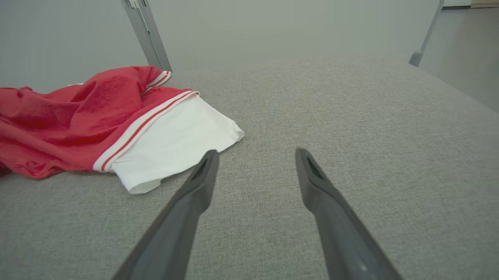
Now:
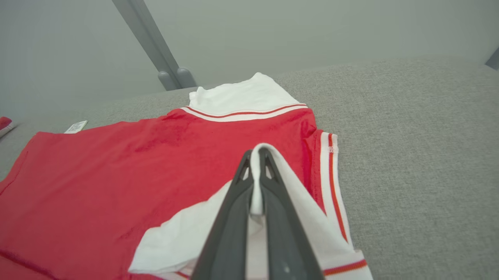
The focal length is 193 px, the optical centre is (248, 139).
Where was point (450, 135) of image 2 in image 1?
[356, 69]
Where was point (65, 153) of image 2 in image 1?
hidden
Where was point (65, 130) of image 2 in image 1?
hidden
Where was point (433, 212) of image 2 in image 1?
[346, 91]
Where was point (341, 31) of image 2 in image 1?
[297, 49]
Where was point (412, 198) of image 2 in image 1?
[335, 88]
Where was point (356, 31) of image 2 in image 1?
[308, 49]
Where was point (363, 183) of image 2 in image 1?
[308, 85]
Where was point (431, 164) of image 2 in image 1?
[345, 78]
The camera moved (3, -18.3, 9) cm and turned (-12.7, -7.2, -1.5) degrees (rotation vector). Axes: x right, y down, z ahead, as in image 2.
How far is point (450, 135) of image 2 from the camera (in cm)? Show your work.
In image 1: (356, 69)
Lens distortion: too large to triangulate
Estimated depth ≈ 18.5 cm
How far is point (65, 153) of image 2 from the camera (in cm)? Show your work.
In image 1: hidden, so can't triangulate
Estimated depth ≈ 25.6 cm
